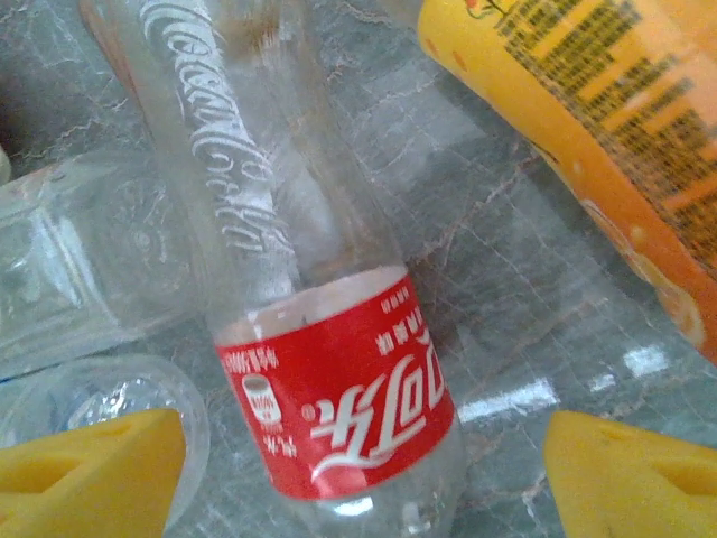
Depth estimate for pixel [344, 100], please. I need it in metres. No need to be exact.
0.15
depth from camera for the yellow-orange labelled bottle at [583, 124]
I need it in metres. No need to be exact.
0.09
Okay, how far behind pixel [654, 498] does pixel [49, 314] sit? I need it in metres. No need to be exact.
0.08
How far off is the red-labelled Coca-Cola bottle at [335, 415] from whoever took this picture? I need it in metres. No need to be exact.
0.11
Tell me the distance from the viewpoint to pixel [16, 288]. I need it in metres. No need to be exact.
0.13
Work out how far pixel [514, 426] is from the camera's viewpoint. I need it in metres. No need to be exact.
0.16
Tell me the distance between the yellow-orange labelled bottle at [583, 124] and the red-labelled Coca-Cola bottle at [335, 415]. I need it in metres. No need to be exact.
0.09
